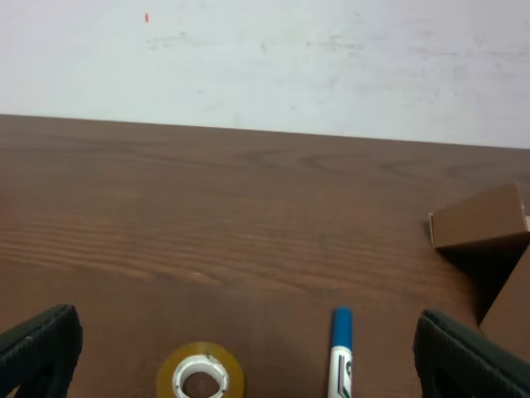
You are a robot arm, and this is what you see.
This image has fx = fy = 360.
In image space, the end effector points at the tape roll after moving down.
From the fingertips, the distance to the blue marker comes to 184 mm.
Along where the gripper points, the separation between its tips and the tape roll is 97 mm.
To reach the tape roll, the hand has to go left.
